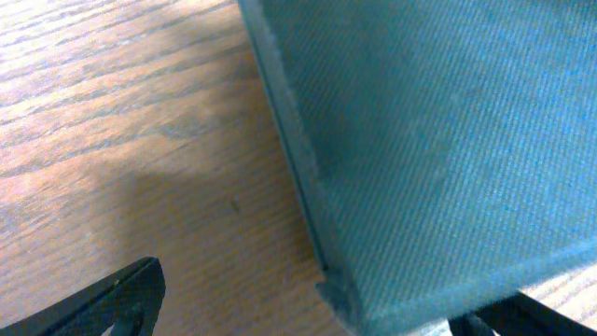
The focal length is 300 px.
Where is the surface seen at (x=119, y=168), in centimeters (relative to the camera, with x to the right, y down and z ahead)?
(-8.1, 0.0, 13.4)

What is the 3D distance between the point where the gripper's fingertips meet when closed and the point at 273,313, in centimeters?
3.8

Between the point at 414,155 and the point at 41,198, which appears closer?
the point at 414,155

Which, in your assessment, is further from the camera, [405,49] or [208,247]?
[208,247]

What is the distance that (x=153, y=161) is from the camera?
0.446 feet

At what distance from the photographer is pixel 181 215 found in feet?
0.43

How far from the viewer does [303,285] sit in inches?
4.95

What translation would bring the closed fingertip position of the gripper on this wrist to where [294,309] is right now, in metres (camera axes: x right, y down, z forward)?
(-0.002, 0.024, 0.028)

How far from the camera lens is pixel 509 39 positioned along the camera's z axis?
6.1 cm

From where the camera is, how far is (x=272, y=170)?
0.14 metres

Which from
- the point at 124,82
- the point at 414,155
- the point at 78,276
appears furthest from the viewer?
the point at 124,82

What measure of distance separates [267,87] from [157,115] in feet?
0.17

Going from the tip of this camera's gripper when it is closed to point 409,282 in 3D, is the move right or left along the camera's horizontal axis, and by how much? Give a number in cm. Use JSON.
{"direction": "right", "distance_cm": 1.8}

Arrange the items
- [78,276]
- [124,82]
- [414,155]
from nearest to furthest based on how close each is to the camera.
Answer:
1. [414,155]
2. [78,276]
3. [124,82]

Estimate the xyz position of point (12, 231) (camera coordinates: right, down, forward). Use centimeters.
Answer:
(-12.1, 2.6, 12.6)

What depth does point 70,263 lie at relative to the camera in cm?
12.4

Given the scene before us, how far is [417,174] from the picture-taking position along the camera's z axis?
0.05 m

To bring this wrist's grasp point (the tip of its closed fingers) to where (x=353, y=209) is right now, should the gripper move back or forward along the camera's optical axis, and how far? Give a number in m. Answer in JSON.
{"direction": "back", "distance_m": 0.045}

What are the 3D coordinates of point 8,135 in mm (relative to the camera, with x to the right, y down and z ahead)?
(-132, -15, 136)

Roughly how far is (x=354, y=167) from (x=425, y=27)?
1.32 inches

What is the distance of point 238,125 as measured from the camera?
0.465 ft

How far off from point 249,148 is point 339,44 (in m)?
0.09

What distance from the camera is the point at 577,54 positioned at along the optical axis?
6.1 cm

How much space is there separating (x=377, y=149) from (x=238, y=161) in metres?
0.09

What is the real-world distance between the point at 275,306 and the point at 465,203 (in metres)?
0.10

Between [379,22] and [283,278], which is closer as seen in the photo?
[379,22]

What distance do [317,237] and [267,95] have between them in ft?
0.23
